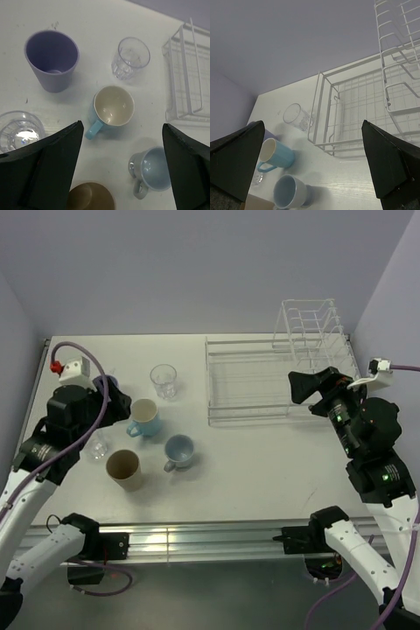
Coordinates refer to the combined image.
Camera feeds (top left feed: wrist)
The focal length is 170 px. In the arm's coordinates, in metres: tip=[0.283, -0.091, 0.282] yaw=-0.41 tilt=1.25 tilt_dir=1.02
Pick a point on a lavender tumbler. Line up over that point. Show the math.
Lavender tumbler: at (52, 59)
Where the gripper would land: (79, 151)
Offset right in the image ≈ -0.086 m
Offset up in the image ≈ 0.186 m
Image right, in the arm's axes = (cos(yaw), sin(yaw)) = (cos(-0.41), sin(-0.41)) = (0.917, -0.399)
Image up, in the arm's axes = (-sin(yaw), cos(yaw)) = (0.399, 0.917)
Move = offset right * image right + offset up * image up = -0.086 * (0.917, -0.399) + 0.186 * (0.399, 0.917) = (-0.005, 0.205) m
New position = tip + move = (0.283, -0.091) + (-0.005, 0.205) = (0.278, 0.114) m
Length of the move = sqrt((-0.005)^2 + 0.205^2) = 0.205 m
Lined up before the move (within 0.02 m)? 0.205 >= 0.02, so no
